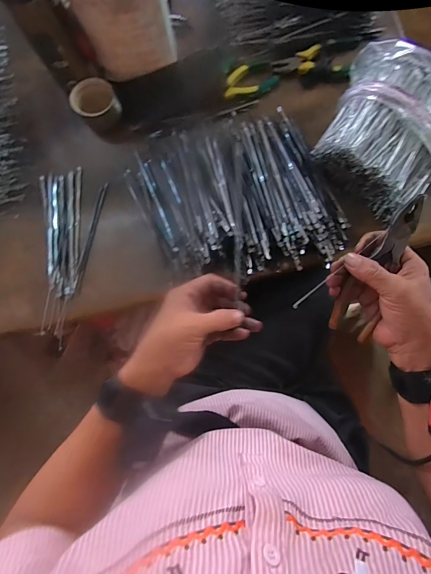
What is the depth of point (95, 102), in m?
0.47
